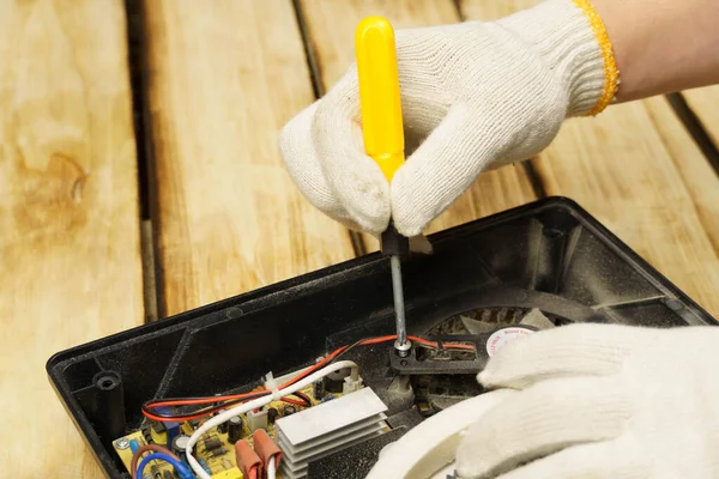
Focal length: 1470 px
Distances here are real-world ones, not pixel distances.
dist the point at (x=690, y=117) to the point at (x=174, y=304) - 16.1 inches
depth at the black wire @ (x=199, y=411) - 30.7 inches
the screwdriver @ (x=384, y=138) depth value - 29.8 inches
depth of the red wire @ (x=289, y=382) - 31.4 inches
